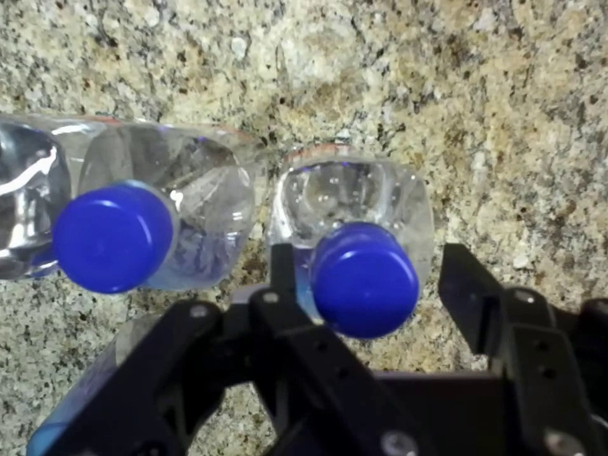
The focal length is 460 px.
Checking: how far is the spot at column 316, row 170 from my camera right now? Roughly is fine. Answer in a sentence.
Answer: It's roughly 17 cm from the lens.
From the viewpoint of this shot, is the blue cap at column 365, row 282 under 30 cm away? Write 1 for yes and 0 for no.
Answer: 1
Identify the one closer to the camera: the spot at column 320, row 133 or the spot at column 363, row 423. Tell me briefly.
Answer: The spot at column 363, row 423.
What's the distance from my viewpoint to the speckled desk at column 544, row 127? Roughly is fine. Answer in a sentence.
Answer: It's 30 cm away.
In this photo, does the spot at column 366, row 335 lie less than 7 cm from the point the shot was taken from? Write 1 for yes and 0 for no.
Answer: 0
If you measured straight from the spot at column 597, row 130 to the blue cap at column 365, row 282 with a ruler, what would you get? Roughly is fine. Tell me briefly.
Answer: Just about 25 cm.
